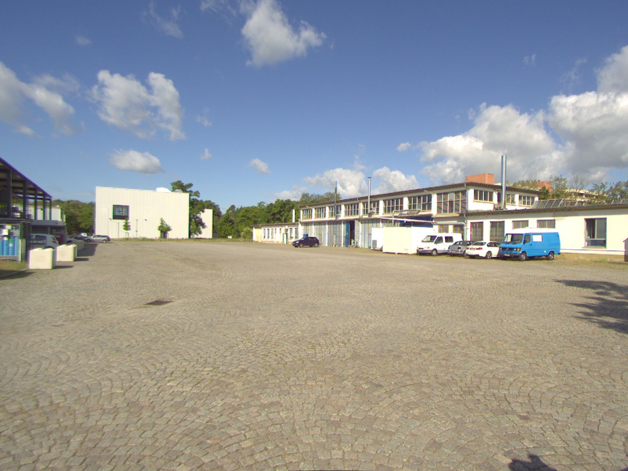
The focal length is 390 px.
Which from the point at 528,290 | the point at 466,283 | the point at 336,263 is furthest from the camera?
the point at 336,263

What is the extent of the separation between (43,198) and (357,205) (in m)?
43.9

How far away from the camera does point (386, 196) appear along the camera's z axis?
52446 mm

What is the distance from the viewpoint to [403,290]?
37.1 feet

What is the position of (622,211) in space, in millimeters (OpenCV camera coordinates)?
(22951, -1708, 27725)

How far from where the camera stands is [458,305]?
9.20m

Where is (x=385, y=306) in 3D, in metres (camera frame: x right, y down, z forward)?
(1.63, 1.56, 8.72)

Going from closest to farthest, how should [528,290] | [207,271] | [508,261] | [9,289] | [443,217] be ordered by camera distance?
[9,289]
[528,290]
[207,271]
[508,261]
[443,217]

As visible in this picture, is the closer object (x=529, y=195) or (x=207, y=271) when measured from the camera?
(x=207, y=271)

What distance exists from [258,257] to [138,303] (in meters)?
18.2

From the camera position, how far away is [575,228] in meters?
30.6

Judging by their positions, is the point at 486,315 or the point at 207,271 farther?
the point at 207,271

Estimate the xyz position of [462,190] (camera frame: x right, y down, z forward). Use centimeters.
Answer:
(1621, -474, 4141)

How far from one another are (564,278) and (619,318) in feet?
30.5

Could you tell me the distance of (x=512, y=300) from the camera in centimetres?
1026

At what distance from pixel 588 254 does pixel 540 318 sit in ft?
90.8

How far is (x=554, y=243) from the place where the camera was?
98.2 ft

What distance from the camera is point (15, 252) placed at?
2207 cm

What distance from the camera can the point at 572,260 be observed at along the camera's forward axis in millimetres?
26646

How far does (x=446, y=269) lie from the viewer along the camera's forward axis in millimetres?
18525

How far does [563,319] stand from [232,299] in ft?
24.6

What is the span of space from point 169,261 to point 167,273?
7716 mm
